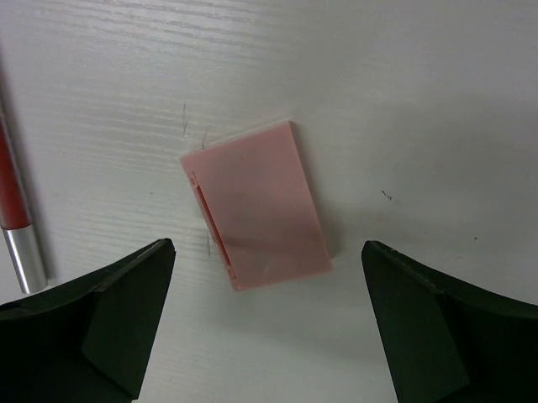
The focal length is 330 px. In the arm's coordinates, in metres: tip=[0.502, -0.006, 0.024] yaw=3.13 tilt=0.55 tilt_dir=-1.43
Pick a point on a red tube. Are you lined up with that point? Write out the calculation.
Red tube: at (13, 211)
Where the gripper would land: (268, 235)
Offset right in the image ≈ -0.131 m
Offset up in the image ≈ 0.009 m
Image right, in the arm's axes = (cos(yaw), sin(yaw)) = (cos(3.13), sin(3.13)) = (-1.000, 0.012)
Image up, in the arm's axes = (-sin(yaw), cos(yaw)) = (-0.012, -1.000)
Move = offset right × image right + offset up × image up = -0.131 × (-1.000, 0.012) + 0.009 × (-0.012, -1.000) = (0.131, -0.011) m
Target = tip + move = (0.502, -0.006) + (0.131, -0.011) = (0.633, -0.017) m
Distance to move = √(0.131² + (-0.011)²) = 0.131 m
Lined up (within 0.02 m)? 0.131 ≥ 0.02, so no
